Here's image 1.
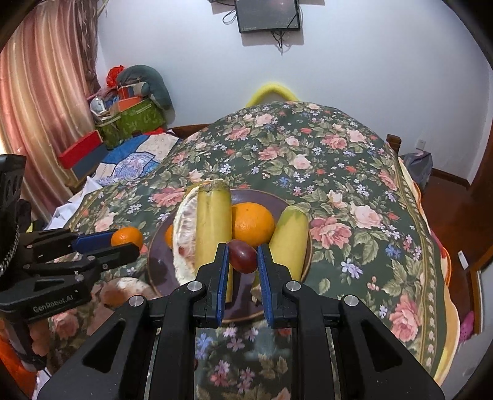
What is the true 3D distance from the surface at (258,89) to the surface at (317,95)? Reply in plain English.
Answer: That's roughly 419mm.
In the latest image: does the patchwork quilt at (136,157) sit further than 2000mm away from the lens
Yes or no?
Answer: No
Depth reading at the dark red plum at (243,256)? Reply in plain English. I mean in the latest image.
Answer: Close to 113mm.
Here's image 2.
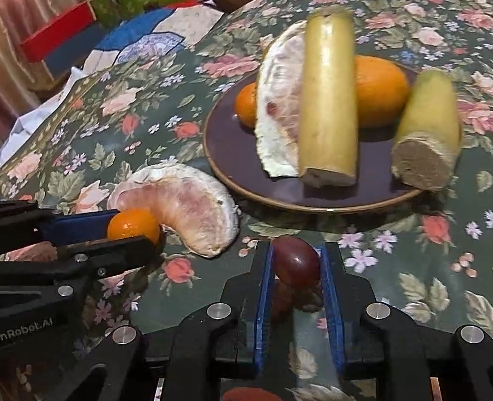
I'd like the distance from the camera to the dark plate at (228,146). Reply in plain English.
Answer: I'd estimate 219mm.
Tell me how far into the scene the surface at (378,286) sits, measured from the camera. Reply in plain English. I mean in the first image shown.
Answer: 160mm, roughly.
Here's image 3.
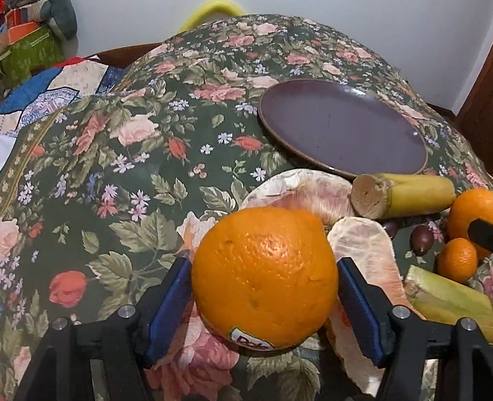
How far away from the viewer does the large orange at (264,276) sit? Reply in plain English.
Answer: I'd say 86mm.
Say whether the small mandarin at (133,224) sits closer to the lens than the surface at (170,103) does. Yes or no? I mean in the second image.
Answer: Yes
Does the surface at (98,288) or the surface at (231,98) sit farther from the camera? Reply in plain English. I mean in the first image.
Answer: The surface at (231,98), by depth.
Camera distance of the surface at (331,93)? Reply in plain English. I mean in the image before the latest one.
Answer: The surface at (331,93) sits about 156mm away.
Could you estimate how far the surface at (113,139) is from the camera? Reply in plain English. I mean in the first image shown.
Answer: Looks like 1319mm.
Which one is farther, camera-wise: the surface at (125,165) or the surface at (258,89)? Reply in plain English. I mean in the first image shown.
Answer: The surface at (258,89) is further away.
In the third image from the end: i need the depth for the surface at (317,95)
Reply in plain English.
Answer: The surface at (317,95) sits about 1092mm away.
